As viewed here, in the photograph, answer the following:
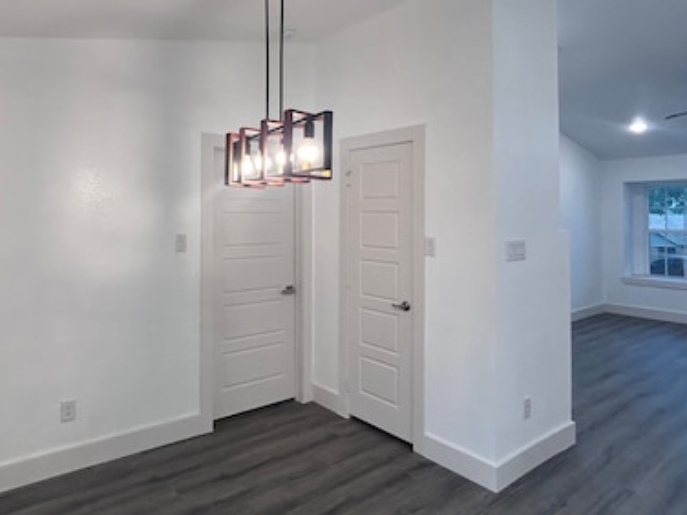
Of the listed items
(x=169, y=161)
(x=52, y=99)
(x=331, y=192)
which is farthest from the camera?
(x=331, y=192)

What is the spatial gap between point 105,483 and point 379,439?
1.84 m

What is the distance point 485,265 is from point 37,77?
2.98 metres

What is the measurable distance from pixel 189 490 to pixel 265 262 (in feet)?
5.69

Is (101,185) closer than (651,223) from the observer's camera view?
Yes

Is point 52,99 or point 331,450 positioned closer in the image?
point 52,99

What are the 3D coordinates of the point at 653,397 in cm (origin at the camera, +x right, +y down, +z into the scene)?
(270, 119, 490)

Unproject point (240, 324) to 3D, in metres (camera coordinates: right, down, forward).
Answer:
(-0.84, 0.52, 3.99)

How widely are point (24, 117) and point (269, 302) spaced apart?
226cm

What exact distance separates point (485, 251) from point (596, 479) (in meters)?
1.57

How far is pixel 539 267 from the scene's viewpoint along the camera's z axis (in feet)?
11.1

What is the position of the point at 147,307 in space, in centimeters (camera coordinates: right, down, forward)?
(-138, 34, 339)

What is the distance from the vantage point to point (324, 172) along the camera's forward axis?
214 centimetres

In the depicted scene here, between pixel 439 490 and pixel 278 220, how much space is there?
2.23 metres

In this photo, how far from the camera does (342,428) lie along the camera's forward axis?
3939mm

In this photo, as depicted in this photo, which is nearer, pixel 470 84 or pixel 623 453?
pixel 470 84

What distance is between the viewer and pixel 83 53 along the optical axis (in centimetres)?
296

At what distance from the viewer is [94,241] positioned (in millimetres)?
3123

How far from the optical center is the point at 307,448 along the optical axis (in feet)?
11.8

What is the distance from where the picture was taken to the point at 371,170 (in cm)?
374

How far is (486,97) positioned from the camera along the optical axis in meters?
2.98

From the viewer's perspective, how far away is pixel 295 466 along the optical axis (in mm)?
3354

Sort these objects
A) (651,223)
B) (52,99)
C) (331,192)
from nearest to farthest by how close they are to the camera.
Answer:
(52,99) < (331,192) < (651,223)
